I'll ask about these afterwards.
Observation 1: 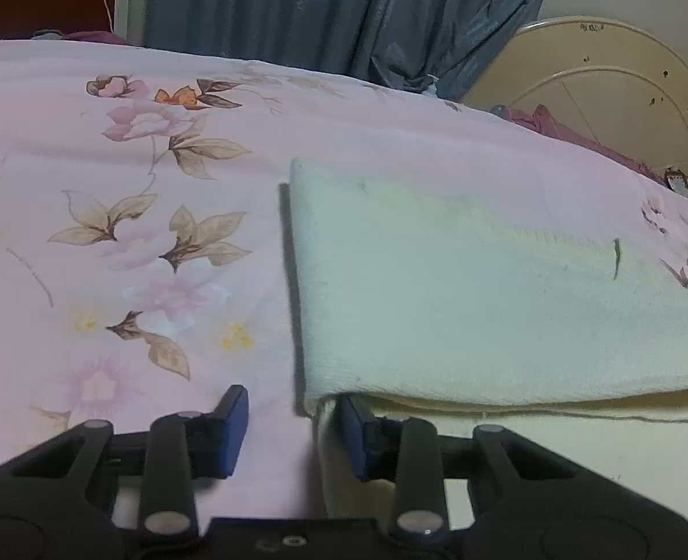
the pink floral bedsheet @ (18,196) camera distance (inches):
7.1
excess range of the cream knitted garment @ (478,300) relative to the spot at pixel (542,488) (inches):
5.5
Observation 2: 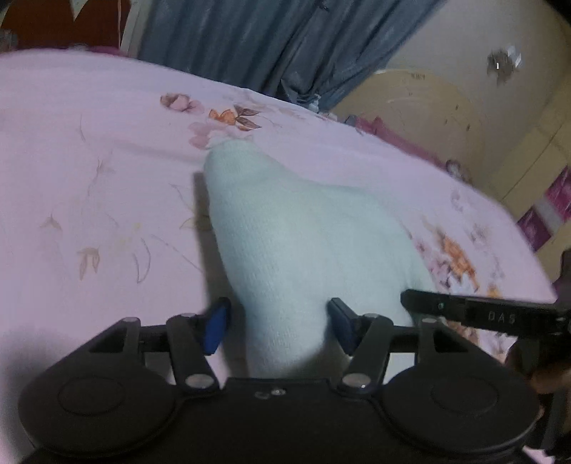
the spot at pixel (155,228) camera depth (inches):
6.3
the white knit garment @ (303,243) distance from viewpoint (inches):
6.0
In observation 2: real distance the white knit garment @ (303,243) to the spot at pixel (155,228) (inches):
3.7
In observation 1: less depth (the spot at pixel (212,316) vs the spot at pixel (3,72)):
spot at pixel (212,316)
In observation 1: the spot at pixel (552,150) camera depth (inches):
18.0
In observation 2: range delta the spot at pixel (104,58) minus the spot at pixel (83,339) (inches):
6.6
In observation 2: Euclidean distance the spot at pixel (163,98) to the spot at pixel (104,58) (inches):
7.5
